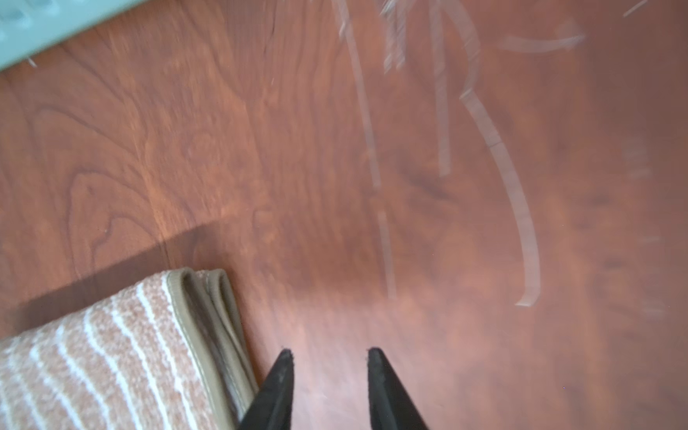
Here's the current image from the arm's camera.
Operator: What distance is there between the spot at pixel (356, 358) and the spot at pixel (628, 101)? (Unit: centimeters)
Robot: About 21.0 cm.
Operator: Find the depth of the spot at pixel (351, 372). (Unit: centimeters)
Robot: About 14.7 cm.
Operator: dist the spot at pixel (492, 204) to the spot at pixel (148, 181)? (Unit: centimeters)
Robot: About 20.0 cm.
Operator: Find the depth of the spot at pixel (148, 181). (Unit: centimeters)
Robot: About 15.0 cm.
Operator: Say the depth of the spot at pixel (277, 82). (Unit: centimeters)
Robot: About 15.3 cm.
